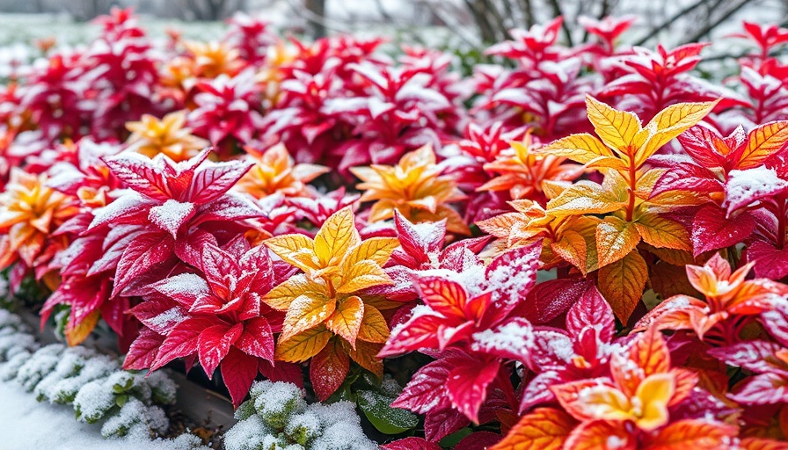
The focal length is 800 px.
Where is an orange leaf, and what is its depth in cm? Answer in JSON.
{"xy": [585, 200], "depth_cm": 77.3}
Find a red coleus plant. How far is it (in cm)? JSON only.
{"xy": [215, 318], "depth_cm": 80.5}
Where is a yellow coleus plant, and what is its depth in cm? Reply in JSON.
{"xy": [625, 194], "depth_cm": 79.1}
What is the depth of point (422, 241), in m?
0.812
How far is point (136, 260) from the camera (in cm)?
83.0
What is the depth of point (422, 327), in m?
0.673
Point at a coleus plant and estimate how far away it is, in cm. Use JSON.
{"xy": [331, 300], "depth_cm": 78.4}
